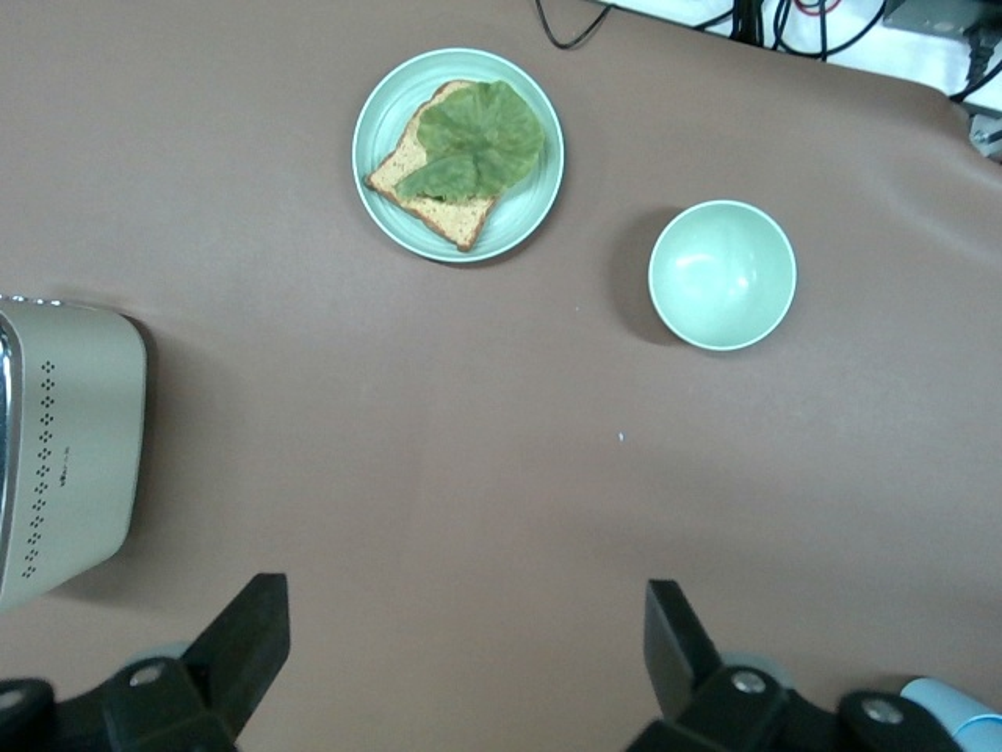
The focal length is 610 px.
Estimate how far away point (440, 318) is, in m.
0.600
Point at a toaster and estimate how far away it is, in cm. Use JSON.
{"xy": [71, 359], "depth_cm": 48.5}
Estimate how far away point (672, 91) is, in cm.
59.1
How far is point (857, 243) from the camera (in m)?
0.599
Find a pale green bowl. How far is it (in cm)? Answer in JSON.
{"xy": [722, 274], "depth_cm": 58.9}
